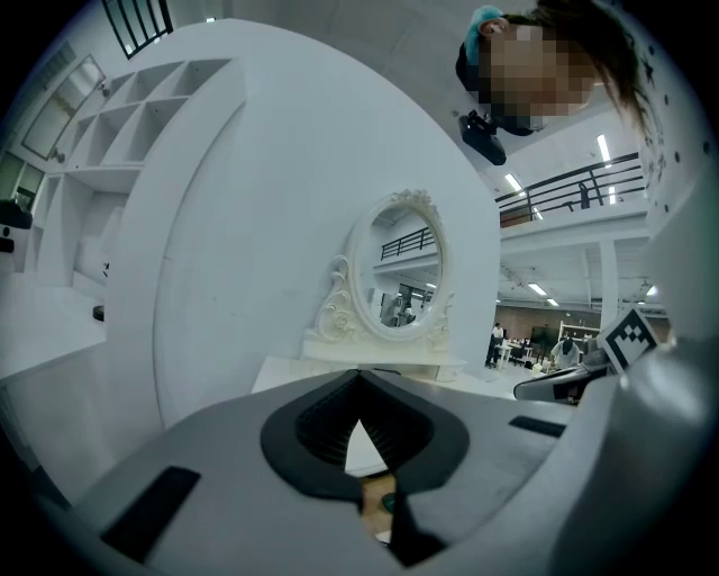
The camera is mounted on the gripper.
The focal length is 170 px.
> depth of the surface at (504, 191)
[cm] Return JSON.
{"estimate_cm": 399}
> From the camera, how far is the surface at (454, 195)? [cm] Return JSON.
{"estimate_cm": 90}
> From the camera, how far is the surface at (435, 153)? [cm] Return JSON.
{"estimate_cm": 86}
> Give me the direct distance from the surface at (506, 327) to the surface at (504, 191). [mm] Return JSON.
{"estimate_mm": 4733}
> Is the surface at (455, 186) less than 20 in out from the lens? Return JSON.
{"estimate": false}
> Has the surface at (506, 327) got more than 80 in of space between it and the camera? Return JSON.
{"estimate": true}
